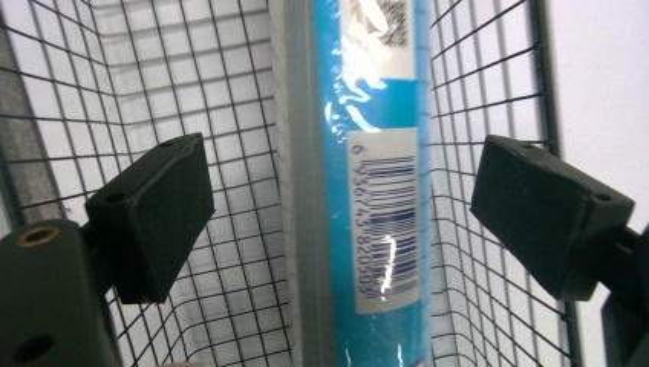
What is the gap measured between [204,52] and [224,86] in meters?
0.02

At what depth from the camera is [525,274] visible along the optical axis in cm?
17.7

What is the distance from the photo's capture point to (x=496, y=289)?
177 millimetres

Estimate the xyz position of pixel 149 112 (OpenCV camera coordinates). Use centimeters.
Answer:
(-7.9, -3.2, 15.0)

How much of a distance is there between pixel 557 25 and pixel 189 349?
24.6 centimetres

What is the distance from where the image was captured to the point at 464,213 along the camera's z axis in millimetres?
171

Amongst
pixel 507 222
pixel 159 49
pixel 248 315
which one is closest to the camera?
pixel 507 222

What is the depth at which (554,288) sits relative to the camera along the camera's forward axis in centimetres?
7.3

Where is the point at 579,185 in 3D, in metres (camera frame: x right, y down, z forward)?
(0.053, 0.000, 0.068)

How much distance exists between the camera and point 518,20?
0.530 ft

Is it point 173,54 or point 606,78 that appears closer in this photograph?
point 173,54

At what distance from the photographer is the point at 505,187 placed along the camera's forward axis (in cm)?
8.8

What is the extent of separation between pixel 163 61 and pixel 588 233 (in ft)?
0.54

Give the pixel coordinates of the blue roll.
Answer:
(374,190)

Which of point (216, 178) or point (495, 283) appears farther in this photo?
point (495, 283)

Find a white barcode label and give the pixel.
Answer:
(386, 219)

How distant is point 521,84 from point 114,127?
0.642 ft

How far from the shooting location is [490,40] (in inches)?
6.35

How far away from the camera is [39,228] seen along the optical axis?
65mm
